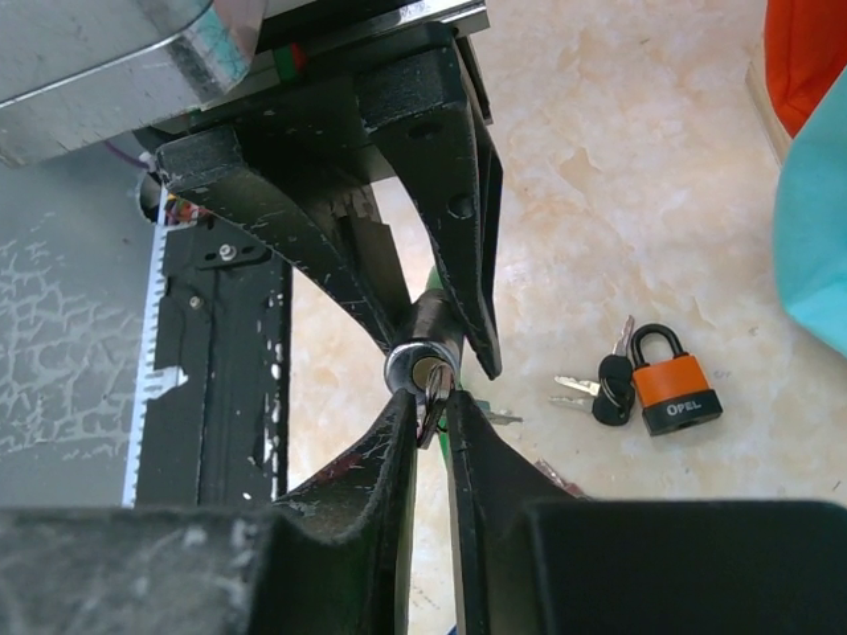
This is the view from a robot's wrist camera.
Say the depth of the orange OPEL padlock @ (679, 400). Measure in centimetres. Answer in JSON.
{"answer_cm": 35.7}
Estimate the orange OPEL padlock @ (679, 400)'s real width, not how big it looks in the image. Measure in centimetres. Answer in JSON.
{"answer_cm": 4.2}
